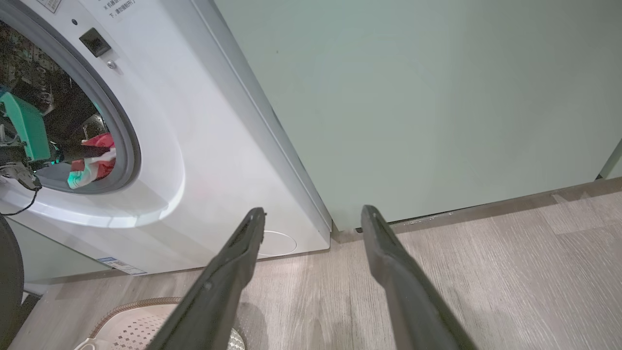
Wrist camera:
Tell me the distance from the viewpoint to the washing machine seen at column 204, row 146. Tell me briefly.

About 11.8 in.

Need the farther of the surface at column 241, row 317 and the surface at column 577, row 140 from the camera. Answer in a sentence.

The surface at column 241, row 317 is the farther one.

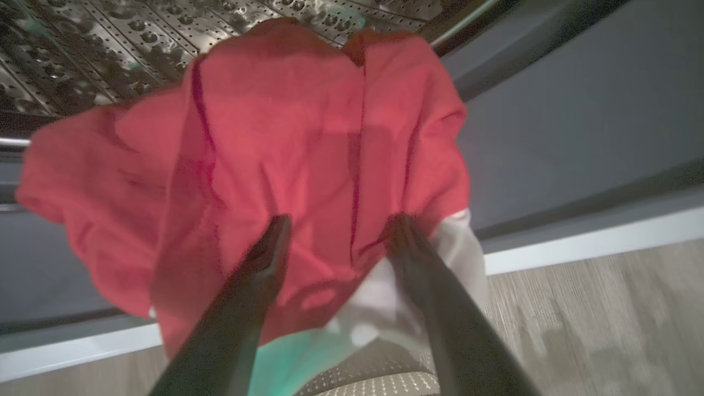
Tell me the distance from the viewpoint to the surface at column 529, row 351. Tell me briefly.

About 16.7 in.

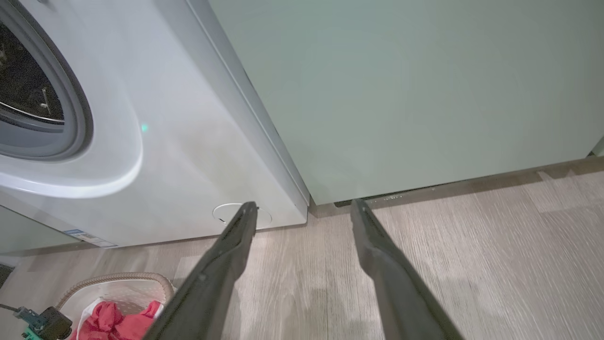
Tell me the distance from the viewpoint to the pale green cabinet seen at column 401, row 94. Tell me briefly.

About 9.4 in.

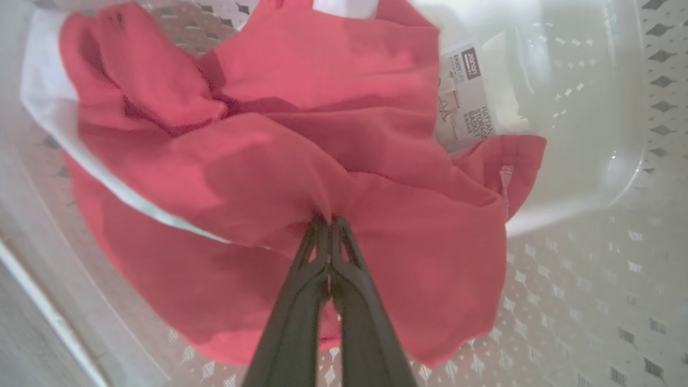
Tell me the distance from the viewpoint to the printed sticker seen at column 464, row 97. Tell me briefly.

About 7.2 in.

